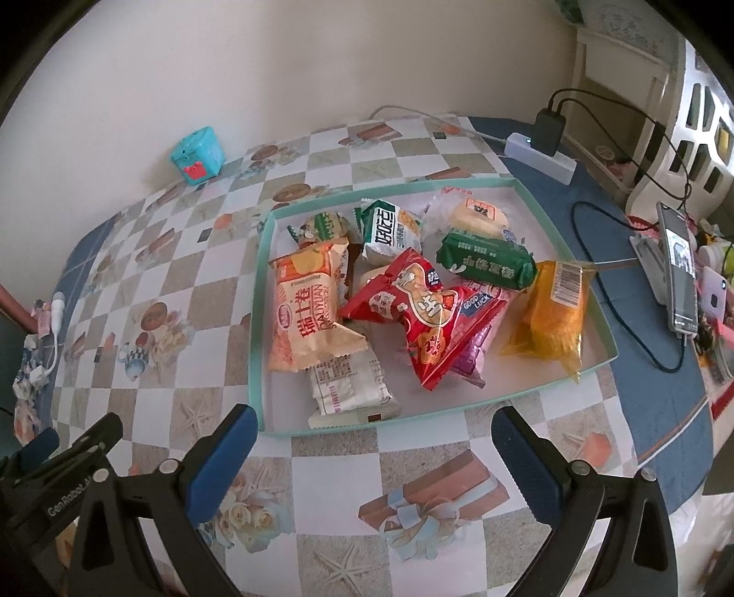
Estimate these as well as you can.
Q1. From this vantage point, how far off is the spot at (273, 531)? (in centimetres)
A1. 16.3 cm

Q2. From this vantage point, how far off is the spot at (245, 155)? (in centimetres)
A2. 43.2 cm

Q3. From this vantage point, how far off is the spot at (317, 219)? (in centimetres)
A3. 27.6 cm

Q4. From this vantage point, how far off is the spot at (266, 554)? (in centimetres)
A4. 15.2 cm

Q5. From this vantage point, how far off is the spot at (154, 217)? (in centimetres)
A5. 39.5 cm

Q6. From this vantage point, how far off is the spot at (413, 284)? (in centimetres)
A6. 15.9 cm

